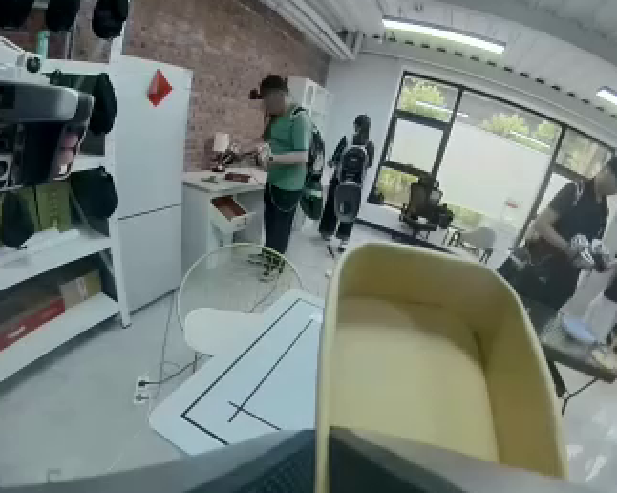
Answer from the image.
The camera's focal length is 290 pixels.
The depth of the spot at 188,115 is 2.37 m.
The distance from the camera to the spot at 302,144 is 1.98 m.
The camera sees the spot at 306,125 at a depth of 1.99 m.
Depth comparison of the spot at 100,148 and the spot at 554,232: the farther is the spot at 554,232.
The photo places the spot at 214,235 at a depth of 2.38 m.
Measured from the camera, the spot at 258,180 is 2.69 m away.
